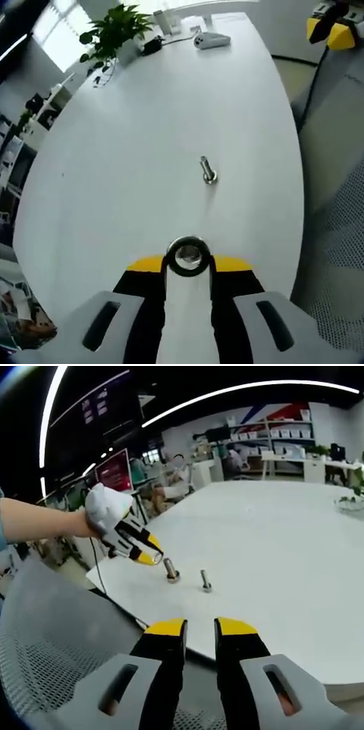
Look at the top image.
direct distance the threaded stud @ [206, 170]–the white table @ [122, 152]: 21.9 cm.
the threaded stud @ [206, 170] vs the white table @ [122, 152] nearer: The threaded stud.
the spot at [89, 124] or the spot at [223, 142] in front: The spot at [223, 142].
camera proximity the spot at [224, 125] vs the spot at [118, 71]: The spot at [224, 125].
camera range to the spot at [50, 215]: 37.2 cm.
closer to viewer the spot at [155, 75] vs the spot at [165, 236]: The spot at [165, 236].
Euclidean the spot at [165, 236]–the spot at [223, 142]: 17.7 cm.
